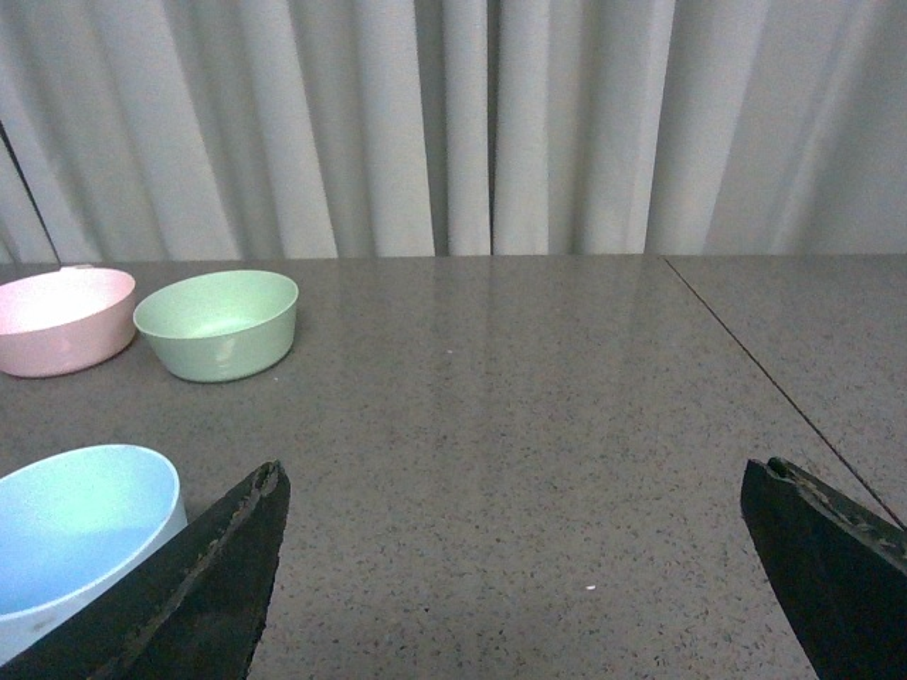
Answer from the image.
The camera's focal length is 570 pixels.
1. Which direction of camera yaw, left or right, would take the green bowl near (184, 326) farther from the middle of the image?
right
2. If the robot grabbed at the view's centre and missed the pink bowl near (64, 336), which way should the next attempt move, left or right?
left
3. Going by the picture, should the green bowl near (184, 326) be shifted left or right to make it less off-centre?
right
